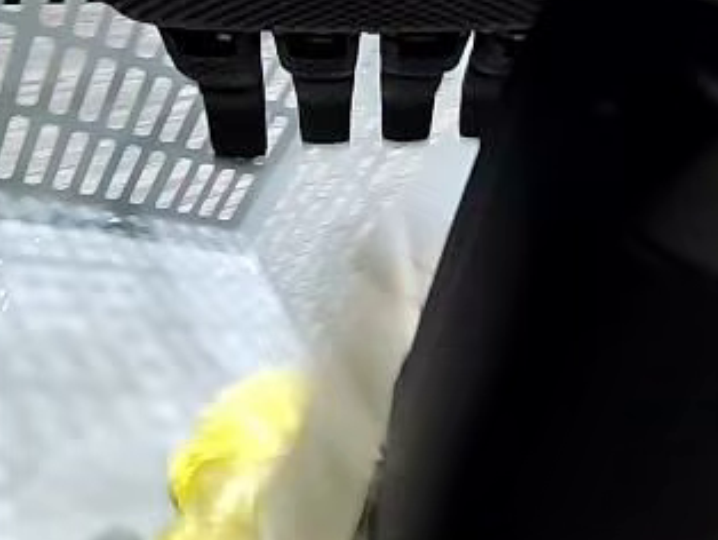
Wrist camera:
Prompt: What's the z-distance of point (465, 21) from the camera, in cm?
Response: Its depth is about 8.0 centimeters.

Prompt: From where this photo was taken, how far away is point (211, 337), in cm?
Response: The camera is 33.1 centimeters from point (211, 337).

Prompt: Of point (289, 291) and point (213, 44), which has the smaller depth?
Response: The nearer one is point (213, 44).

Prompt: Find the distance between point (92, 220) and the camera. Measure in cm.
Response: It's about 34.5 centimeters away.

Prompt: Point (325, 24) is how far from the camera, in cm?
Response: 8.6 centimeters or so.

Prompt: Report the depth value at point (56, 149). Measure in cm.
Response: Depth: 31.5 centimeters.

